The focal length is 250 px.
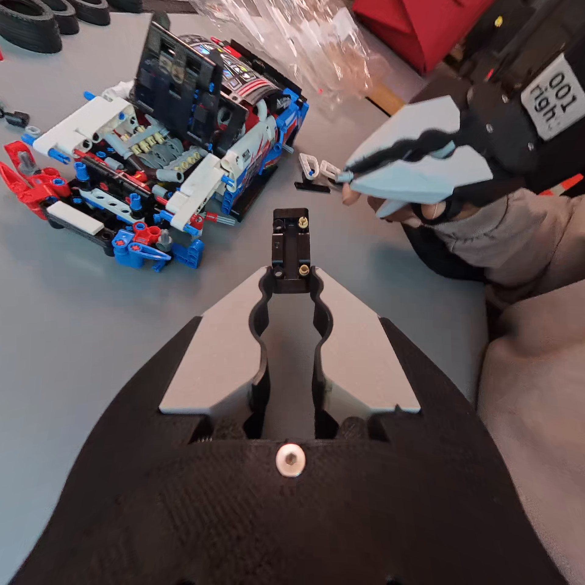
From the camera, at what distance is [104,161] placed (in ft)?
0.516

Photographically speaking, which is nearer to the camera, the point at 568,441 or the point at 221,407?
the point at 221,407

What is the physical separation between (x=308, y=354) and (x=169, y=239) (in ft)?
0.401

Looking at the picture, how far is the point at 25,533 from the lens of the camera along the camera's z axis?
0.094 meters

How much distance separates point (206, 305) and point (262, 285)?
0.227 ft

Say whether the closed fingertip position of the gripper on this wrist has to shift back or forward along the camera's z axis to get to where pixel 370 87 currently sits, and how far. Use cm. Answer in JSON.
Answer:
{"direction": "forward", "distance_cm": 27.7}

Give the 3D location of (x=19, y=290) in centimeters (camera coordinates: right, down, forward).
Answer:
(-14.3, -0.1, 12.9)

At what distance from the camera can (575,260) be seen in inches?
11.11

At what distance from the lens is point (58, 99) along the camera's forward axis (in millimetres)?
197

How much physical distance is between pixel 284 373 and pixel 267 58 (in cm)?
51.1

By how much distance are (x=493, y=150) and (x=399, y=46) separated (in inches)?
34.07

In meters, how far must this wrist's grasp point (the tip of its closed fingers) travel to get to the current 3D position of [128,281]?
0.103

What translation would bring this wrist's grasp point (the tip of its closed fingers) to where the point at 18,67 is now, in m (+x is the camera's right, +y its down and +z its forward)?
(-0.218, -0.164, 0.042)

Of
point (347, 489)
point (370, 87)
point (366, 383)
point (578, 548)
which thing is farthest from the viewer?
point (370, 87)

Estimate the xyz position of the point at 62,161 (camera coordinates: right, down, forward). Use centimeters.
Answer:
(-13.2, -7.5, 14.1)

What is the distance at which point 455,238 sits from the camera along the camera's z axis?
29.4 centimetres

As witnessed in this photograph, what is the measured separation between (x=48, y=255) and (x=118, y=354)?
0.239ft

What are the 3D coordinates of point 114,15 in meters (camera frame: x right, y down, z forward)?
(-0.206, -0.319, 0.283)

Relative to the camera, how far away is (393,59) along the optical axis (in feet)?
2.319

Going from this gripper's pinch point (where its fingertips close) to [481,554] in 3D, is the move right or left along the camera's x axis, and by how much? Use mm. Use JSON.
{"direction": "right", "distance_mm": 30}

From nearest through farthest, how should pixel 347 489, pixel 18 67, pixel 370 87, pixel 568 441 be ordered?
pixel 347 489
pixel 568 441
pixel 18 67
pixel 370 87

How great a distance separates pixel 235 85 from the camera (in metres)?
0.183

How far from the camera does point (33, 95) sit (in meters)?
0.189

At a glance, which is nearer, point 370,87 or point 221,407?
point 221,407

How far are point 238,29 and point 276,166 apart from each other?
28.2cm

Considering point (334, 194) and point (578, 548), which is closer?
point (578, 548)

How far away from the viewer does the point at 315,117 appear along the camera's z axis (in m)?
0.381
